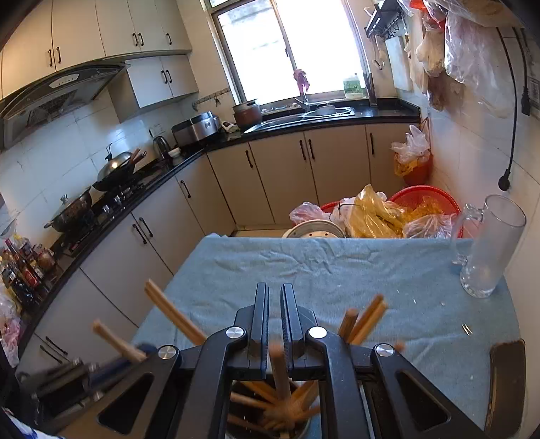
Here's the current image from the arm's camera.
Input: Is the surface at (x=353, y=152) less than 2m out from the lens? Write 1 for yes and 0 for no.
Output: 1
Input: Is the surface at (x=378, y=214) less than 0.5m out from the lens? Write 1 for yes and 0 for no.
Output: 0
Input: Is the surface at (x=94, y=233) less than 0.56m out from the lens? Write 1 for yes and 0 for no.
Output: 0
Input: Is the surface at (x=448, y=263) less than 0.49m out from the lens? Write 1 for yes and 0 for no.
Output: 1
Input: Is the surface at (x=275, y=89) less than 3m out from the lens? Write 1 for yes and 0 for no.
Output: 1
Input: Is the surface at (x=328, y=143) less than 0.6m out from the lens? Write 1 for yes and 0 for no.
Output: 0
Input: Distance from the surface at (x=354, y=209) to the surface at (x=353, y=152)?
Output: 0.636m
